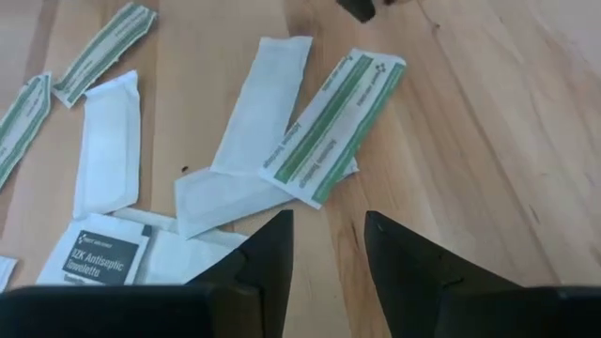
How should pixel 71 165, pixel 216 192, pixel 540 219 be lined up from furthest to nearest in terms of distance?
pixel 71 165 → pixel 216 192 → pixel 540 219

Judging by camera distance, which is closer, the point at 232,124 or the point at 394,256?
the point at 394,256

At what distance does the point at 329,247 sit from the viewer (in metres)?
0.127

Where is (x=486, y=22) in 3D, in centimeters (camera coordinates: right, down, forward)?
(9.4, -7.5, 15.4)

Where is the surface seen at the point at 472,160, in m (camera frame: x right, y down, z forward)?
(0.072, -0.004, 0.129)

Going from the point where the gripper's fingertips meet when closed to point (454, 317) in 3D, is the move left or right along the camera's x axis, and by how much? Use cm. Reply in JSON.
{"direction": "right", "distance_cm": 1.7}

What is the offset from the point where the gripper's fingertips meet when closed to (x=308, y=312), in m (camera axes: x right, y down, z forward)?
(-0.009, 0.038, 0.010)

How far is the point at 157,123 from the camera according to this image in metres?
0.171

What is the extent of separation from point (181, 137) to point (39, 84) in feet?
0.411

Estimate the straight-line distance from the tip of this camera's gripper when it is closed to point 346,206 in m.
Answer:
0.025

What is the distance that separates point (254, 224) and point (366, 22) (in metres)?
0.127

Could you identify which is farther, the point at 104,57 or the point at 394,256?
the point at 104,57

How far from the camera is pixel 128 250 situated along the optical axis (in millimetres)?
144

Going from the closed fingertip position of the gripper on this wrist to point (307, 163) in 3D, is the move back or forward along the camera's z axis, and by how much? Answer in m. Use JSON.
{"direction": "forward", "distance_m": 0.035}

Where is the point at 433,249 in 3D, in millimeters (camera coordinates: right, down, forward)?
(32, 20, 75)

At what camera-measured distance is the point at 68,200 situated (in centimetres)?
16.3

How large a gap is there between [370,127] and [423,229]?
5.2 centimetres

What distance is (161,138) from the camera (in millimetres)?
167

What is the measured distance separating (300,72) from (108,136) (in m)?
0.116

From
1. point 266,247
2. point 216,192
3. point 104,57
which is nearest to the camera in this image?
point 266,247

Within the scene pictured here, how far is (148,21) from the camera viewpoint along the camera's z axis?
20.5 centimetres

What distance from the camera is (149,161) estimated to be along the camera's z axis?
0.532 feet

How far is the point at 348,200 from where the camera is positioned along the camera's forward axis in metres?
0.133

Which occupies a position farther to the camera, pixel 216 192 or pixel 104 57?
pixel 104 57

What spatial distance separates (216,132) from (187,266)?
0.068m

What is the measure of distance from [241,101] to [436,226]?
0.375 ft

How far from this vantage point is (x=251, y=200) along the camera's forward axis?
142 mm
